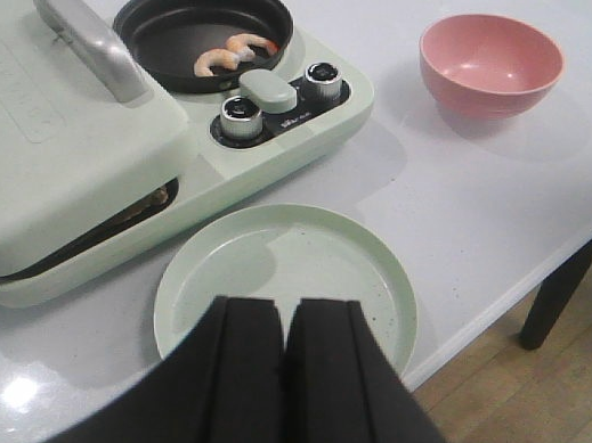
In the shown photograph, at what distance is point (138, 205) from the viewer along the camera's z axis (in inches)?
15.20

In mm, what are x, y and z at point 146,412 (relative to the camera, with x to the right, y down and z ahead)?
(-20, 26, 75)

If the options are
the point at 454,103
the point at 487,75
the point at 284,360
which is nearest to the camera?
the point at 284,360

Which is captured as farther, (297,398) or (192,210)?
(192,210)

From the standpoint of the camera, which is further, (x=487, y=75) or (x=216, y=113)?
(x=487, y=75)

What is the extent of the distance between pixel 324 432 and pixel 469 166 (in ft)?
1.569

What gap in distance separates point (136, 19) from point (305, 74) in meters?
0.189

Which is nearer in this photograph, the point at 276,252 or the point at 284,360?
the point at 284,360

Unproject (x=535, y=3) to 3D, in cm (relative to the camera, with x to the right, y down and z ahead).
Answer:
(29.9, -27.2, 70.3)

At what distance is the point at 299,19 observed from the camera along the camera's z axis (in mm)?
667

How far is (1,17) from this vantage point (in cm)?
44.8

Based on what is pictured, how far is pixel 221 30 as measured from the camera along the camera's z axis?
1.840 feet

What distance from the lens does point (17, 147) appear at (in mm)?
365

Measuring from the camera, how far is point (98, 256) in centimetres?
38.0

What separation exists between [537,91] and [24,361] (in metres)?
0.463

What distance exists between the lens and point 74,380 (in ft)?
1.245

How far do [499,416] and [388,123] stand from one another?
84.7 centimetres

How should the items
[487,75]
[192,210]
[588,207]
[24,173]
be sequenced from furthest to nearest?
[487,75] → [588,207] → [192,210] → [24,173]

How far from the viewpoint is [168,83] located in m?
0.476

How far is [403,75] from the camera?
1.982 feet

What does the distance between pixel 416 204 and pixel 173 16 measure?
0.310 metres

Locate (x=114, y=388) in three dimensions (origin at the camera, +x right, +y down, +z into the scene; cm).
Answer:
(-12.1, 11.2, 37.6)

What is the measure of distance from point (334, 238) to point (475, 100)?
198 mm
